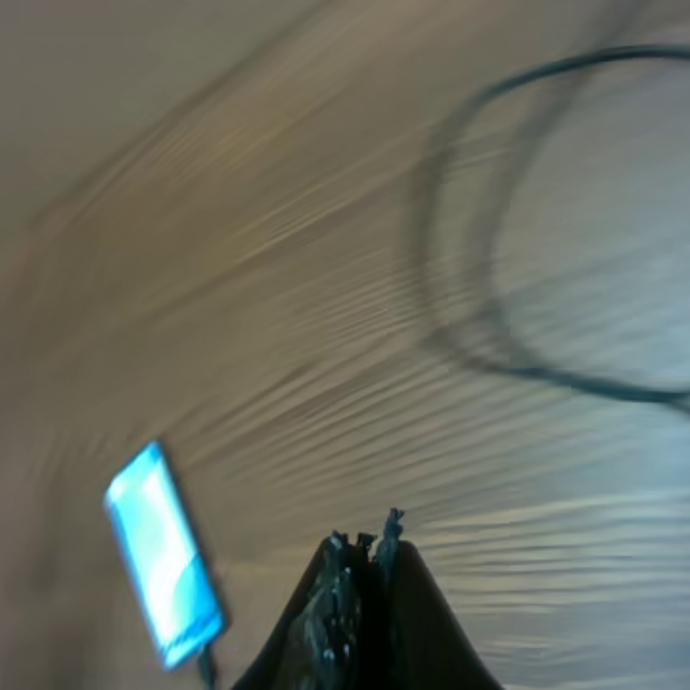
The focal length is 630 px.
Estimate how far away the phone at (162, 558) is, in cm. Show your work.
True size ≈ 15.4 cm
Edges: (128, 467), (196, 650)
Size in pixels = sqrt((196 - 128)^2 + (650 - 467)^2) = 195 px
Distance from the camera = focal length * true size / size in pixels = 630 * 15.4 / 195 = 49.8 cm
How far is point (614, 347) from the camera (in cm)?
32.2
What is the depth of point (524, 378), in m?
0.347
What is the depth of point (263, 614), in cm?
43.3
